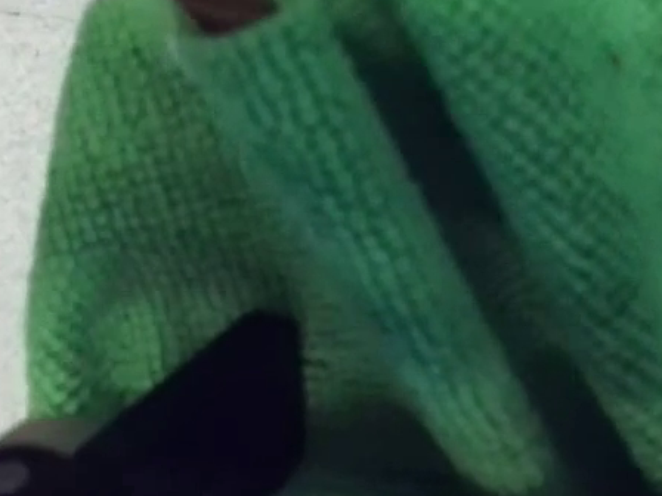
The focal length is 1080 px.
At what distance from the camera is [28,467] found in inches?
4.19

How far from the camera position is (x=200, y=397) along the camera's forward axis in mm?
122

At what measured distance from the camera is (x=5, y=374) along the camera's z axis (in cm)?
95.0

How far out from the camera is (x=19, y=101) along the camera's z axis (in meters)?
0.86

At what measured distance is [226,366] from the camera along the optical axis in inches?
5.11

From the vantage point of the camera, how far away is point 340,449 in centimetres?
14.9

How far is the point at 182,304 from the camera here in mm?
148
